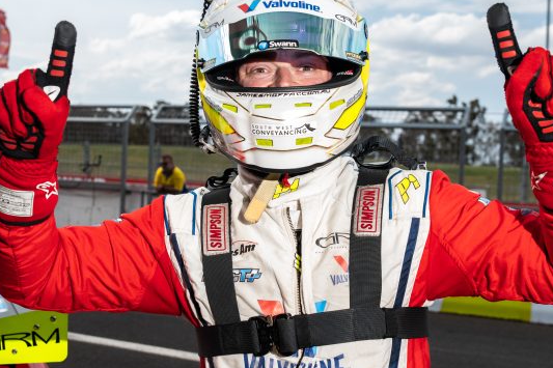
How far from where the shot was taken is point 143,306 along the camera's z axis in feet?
6.15

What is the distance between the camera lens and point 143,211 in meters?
1.90

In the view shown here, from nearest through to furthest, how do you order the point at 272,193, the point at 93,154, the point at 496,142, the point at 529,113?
1. the point at 529,113
2. the point at 272,193
3. the point at 496,142
4. the point at 93,154

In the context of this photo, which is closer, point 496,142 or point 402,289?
point 402,289

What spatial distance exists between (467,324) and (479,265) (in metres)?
6.08

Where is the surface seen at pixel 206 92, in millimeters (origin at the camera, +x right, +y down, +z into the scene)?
(-163, -214, 1865)

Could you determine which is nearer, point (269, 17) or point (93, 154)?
point (269, 17)

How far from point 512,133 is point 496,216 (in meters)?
7.98

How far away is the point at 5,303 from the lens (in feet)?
7.58

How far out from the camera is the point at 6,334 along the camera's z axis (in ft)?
7.03

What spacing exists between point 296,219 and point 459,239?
14.3 inches

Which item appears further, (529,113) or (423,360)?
(423,360)

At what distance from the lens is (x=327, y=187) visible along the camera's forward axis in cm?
181

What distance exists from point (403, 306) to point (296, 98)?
52 cm

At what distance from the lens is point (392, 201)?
5.65 feet

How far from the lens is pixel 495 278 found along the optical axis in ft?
5.52

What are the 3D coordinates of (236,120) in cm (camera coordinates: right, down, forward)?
(-9, -14, 181)

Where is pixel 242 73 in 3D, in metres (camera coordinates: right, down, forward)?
(-0.08, -0.27, 1.93)

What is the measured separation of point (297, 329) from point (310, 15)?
725 mm

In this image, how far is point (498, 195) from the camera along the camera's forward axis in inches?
372

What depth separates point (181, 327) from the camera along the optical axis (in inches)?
268

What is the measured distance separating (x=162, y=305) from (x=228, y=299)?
0.81 feet

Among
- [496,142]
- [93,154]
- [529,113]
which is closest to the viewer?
[529,113]
